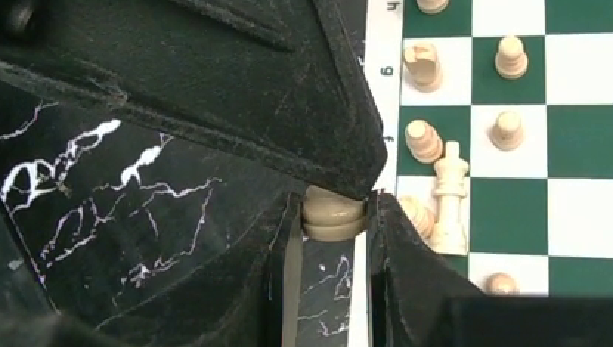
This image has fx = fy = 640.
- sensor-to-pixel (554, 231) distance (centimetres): 29
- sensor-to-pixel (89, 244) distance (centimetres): 37
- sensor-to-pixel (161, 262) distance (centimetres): 36
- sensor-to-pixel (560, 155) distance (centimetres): 30
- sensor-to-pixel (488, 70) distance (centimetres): 32
